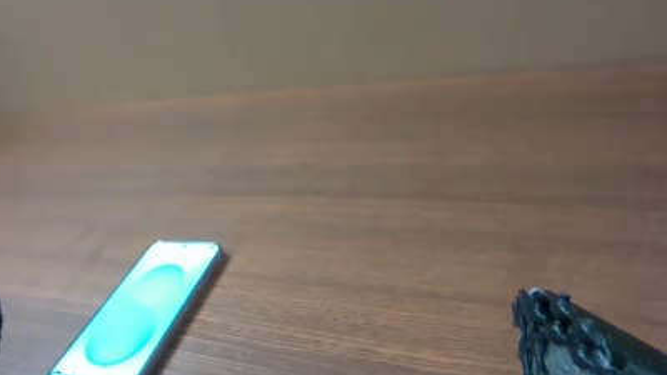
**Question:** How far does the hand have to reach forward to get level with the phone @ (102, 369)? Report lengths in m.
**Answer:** 0.168 m

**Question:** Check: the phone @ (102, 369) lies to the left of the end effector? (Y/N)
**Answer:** Y

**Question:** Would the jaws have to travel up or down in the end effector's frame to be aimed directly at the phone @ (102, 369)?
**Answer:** down

